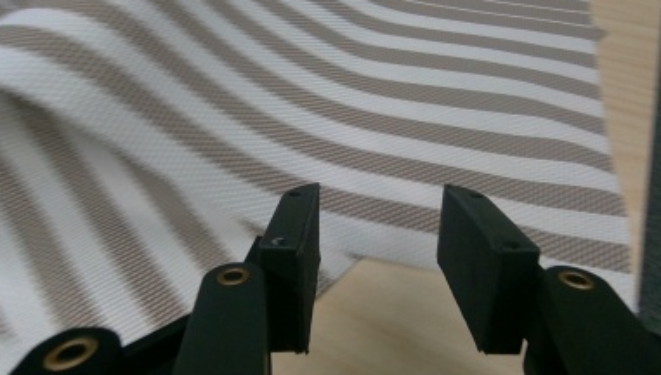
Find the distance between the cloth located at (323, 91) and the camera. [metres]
0.195 metres
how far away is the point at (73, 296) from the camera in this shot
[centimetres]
14.5 centimetres
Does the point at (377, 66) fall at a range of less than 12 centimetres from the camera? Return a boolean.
false
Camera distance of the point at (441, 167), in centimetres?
16.9 centimetres
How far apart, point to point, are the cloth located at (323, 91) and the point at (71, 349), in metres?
0.161 metres
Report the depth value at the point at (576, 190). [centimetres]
16.0 centimetres
